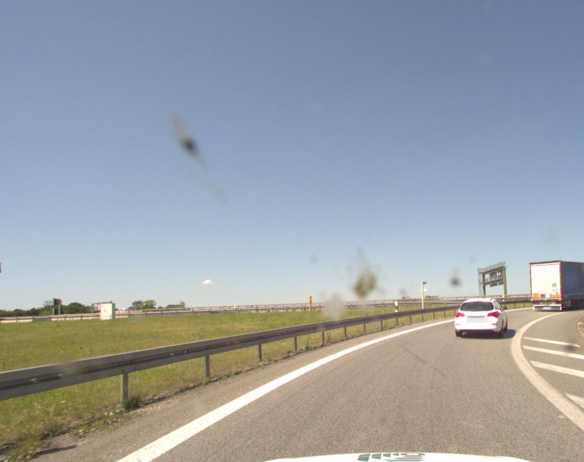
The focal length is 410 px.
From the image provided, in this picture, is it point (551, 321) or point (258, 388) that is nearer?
point (258, 388)

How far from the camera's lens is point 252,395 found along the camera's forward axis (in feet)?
21.3

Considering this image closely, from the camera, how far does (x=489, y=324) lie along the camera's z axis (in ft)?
42.1

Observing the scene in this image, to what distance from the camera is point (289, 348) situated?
12358 mm

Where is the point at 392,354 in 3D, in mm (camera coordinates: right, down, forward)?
(2595, 3158, 10215)

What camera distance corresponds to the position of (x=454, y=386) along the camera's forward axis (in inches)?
250

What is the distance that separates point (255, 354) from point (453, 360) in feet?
17.8

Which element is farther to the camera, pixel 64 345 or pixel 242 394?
pixel 64 345

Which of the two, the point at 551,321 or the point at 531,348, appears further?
the point at 551,321

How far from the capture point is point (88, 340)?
657 inches

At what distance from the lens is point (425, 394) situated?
595 centimetres

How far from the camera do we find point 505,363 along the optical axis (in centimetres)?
838

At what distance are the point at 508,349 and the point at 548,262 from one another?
23156 mm

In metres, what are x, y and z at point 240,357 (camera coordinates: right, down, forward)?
(-1.32, 3.33, 11.25)

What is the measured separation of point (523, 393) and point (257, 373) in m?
5.17

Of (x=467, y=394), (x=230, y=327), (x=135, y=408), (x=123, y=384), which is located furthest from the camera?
(x=230, y=327)

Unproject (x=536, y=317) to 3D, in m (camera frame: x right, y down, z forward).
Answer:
(15.61, 5.23, 23.41)

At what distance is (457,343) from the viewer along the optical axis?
1249 centimetres

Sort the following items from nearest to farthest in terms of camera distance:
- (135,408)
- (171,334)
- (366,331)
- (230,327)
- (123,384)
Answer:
(135,408), (123,384), (366,331), (171,334), (230,327)

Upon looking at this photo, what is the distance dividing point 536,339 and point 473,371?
7.38m

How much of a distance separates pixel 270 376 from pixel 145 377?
8.06 feet

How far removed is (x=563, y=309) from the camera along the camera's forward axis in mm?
30343

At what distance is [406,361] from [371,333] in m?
7.64
